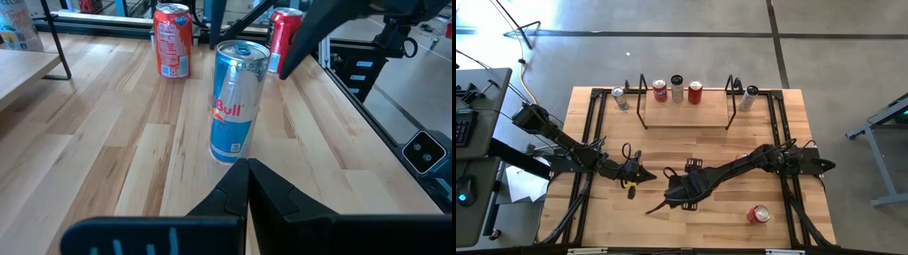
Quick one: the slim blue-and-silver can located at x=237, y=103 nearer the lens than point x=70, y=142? Yes
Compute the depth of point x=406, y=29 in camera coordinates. 623 mm
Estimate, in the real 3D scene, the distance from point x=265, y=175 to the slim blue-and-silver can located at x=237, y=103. 160 mm
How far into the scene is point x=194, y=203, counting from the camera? 242 mm
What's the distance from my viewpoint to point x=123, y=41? 572 mm
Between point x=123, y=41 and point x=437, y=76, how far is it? 3464 mm
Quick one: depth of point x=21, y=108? 335 mm
